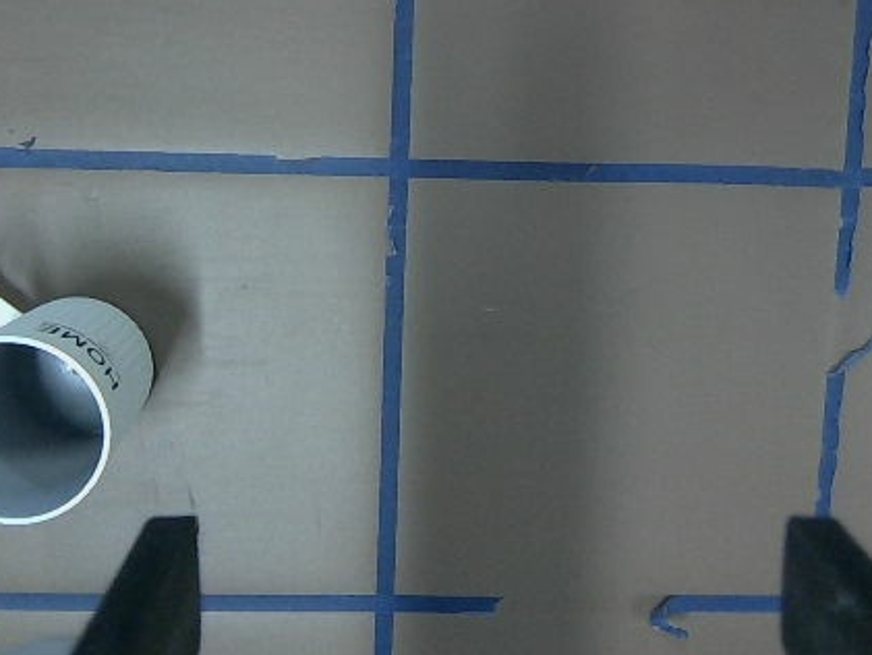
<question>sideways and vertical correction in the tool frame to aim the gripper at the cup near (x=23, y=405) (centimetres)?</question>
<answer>21.8 to the left; 9.1 down</answer>
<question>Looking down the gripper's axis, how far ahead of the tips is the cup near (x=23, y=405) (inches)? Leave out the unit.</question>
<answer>13.2</answer>
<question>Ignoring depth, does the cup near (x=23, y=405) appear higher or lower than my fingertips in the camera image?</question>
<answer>higher</answer>
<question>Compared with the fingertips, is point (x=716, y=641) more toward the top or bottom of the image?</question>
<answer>bottom</answer>
